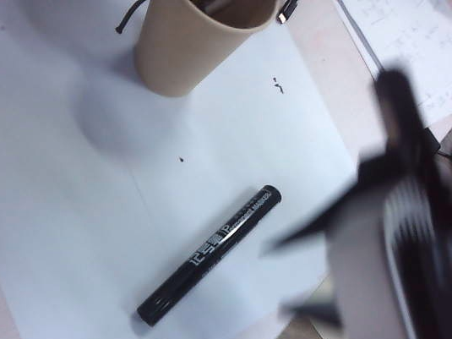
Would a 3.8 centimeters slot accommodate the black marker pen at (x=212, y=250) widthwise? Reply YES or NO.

YES.

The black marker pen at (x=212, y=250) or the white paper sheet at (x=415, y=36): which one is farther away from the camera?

white paper sheet

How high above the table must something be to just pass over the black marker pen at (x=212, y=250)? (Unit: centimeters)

1.6

